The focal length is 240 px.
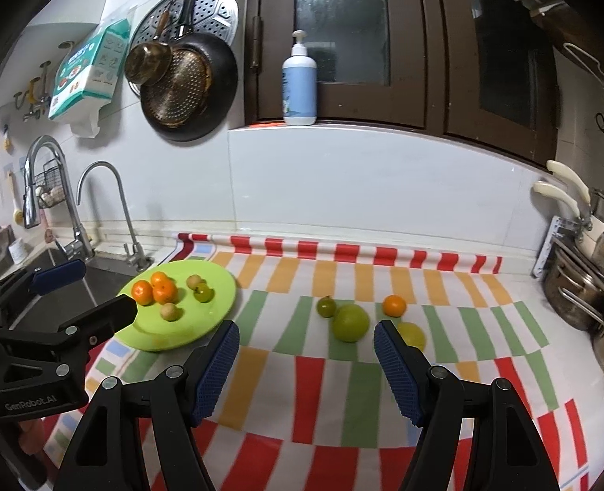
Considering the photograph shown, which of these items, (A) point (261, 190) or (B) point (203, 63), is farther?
(A) point (261, 190)

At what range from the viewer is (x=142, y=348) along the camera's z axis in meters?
0.24

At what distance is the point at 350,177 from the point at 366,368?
0.31m

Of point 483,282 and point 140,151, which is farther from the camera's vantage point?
point 140,151

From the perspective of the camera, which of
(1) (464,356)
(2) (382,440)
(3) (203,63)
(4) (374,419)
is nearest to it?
(2) (382,440)

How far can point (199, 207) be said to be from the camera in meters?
0.49

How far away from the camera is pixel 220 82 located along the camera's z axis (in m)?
0.33

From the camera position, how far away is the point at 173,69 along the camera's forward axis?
30.6cm

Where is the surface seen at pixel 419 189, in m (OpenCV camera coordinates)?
(0.212, -0.104, 0.396)

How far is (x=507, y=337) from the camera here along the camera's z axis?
0.26 meters

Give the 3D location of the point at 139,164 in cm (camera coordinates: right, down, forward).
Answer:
(-38.2, -19.5, 45.7)

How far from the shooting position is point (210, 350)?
3.42 inches

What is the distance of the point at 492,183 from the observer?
355mm

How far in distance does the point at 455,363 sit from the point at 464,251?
26.5cm

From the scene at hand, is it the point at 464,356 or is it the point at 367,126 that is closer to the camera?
the point at 464,356

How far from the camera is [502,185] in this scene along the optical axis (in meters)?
0.35

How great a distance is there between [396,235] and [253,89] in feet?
1.35

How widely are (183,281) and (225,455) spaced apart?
304 millimetres

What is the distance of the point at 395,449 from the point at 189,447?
22.2 cm

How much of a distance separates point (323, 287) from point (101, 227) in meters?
0.70

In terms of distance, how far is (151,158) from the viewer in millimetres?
447

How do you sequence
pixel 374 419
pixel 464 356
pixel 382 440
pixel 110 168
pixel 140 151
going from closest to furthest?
pixel 382 440, pixel 374 419, pixel 464 356, pixel 110 168, pixel 140 151

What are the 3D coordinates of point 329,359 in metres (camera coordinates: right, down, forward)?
(0.033, 0.137, 0.269)
